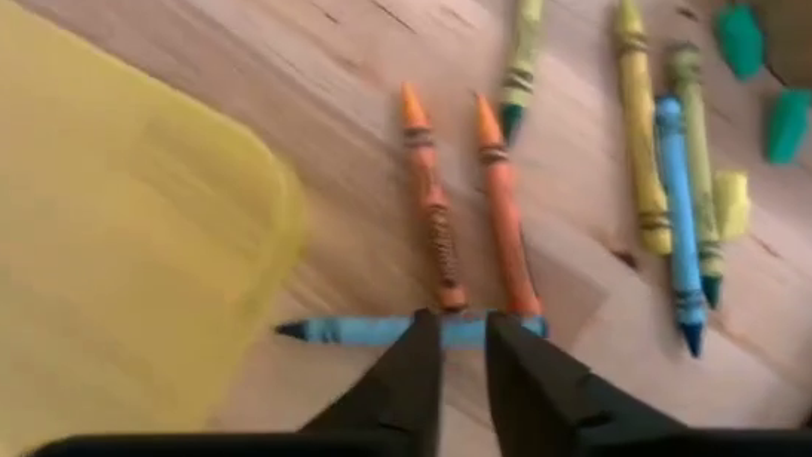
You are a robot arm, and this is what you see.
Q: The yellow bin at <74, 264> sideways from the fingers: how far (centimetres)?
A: left 13 cm
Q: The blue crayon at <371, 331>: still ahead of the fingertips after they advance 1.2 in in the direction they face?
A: yes
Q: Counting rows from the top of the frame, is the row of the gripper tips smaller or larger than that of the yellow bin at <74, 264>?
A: larger
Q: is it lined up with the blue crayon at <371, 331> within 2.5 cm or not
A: no
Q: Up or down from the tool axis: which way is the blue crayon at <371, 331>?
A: down
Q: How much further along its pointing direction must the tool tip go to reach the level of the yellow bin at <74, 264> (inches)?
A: ~2 in
